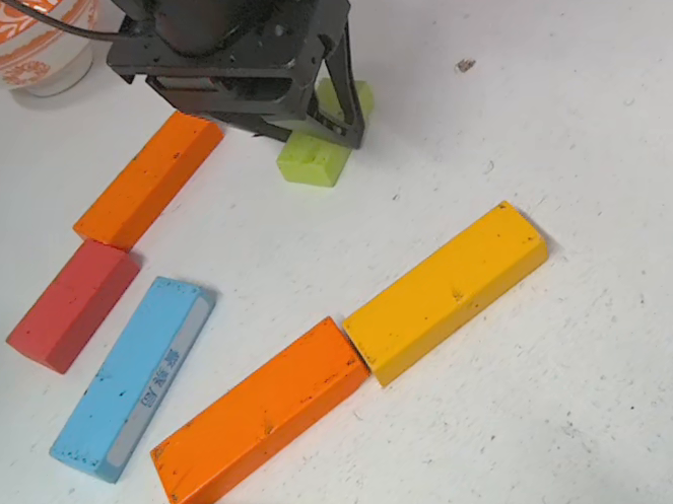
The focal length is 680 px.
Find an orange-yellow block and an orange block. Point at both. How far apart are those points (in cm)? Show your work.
Orange-yellow block: pixel (420, 309), depth ≈ 27.6 cm
Orange block: pixel (306, 381), depth ≈ 27.3 cm
Difference across the image ≈ 5.3 cm
Depth difference = 27.6 - 27.3 = 0.3 cm
Total distance = sqrt(difference across the image^2 + depth difference^2) = sqrt(5.3^2 + 0.3^2) = 5.3 cm
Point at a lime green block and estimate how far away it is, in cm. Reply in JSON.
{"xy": [312, 161], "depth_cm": 33.7}
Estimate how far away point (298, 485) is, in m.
0.258
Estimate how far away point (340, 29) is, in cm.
29.2
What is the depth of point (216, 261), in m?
0.332
